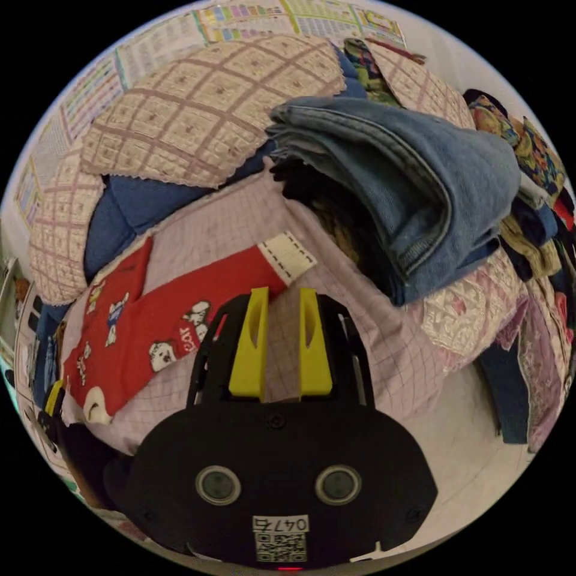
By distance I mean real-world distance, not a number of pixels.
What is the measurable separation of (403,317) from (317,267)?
0.466 ft

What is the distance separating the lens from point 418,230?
0.095m

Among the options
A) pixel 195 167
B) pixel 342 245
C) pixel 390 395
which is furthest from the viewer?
pixel 195 167

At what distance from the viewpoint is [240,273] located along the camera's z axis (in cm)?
26.9

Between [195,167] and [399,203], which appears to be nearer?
[399,203]

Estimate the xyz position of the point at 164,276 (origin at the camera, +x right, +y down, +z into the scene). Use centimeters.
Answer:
(-29.5, -3.3, 32.8)

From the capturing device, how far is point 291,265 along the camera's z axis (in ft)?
0.841

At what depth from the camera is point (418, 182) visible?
0.079 m

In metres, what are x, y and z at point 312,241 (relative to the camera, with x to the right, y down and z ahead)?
(0.037, -0.082, 0.269)

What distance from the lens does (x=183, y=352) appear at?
0.693 feet

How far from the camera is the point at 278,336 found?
0.220 m

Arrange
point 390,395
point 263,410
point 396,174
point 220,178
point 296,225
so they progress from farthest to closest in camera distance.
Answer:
point 220,178 > point 296,225 > point 390,395 > point 396,174 > point 263,410

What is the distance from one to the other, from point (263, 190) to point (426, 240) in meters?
0.456

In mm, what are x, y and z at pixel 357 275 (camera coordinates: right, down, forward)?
(89, -20, 211)

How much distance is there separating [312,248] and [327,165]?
130 millimetres

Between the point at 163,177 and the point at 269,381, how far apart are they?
2.118 feet

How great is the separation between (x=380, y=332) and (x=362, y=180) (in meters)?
0.176

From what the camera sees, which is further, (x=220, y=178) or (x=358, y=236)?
(x=220, y=178)

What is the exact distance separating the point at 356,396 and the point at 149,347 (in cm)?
31.0

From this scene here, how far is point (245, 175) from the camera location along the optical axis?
1.622ft

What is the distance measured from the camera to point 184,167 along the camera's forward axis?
38.3 cm

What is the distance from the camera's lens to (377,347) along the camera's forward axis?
7.42 inches

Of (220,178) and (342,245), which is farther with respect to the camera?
(220,178)
